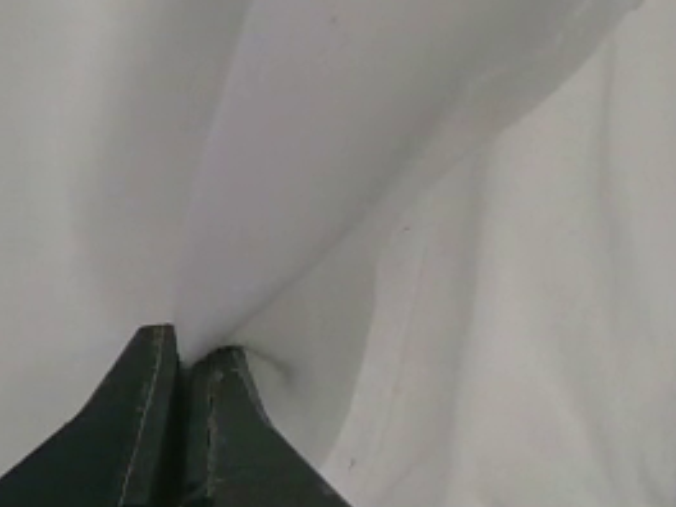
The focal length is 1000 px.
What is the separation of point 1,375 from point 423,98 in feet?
0.382

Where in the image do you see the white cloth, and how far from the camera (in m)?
(254, 75), 0.200 m

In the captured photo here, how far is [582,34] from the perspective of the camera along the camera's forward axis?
0.674 feet

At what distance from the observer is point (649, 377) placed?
0.247m

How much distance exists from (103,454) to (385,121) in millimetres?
126

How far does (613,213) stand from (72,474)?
16.3 cm

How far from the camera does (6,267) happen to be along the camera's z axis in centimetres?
21.8

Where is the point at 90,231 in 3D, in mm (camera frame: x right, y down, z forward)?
(-54, -5, 216)

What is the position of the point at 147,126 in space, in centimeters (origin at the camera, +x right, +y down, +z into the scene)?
(-4.0, -2.7, 20.7)

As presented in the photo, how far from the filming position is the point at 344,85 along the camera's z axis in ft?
0.665

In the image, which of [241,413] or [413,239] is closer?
[241,413]

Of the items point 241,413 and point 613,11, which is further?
point 613,11

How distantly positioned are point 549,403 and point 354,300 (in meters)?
0.057

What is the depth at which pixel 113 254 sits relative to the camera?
0.219 meters

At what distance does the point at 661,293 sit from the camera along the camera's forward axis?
23.7 centimetres

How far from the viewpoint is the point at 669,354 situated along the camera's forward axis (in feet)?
0.803

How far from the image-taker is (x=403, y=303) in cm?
23.1

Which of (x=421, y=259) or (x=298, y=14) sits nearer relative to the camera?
(x=298, y=14)
